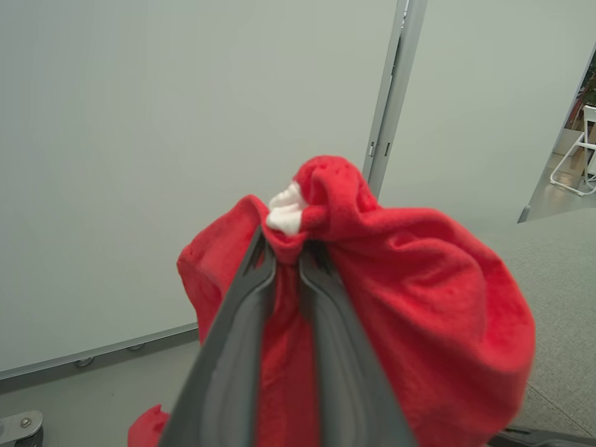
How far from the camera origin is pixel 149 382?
627 mm

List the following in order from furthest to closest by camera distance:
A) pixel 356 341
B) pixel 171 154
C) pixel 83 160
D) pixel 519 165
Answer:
pixel 519 165 → pixel 171 154 → pixel 83 160 → pixel 356 341

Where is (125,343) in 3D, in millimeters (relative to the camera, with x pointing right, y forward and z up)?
(-363, 621, -255)

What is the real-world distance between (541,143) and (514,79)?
403 millimetres

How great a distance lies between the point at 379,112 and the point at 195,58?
1.448ft

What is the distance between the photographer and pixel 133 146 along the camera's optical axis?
0.469 metres

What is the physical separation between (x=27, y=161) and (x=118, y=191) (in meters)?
0.130

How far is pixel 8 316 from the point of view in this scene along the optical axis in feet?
1.557

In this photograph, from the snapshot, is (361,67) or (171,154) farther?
(361,67)

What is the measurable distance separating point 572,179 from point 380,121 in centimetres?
387.4

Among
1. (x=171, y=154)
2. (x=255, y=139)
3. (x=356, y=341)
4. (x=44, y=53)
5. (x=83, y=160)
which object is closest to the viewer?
(x=356, y=341)

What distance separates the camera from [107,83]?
1.354 ft

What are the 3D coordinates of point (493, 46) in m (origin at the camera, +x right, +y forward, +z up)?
(0.528, 0.814, 0.477)

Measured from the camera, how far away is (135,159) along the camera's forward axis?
0.479 m

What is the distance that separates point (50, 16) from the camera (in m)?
0.344

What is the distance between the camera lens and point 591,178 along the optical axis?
10.802 feet

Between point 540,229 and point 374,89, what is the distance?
51.1 cm

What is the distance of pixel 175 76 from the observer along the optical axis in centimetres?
45.6

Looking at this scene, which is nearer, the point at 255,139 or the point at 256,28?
the point at 256,28

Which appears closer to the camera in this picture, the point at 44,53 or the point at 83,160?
the point at 44,53

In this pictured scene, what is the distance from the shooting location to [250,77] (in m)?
0.522

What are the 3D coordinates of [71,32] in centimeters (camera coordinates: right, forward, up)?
(-29.9, 36.4, 25.3)

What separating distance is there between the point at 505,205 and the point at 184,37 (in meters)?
1.308
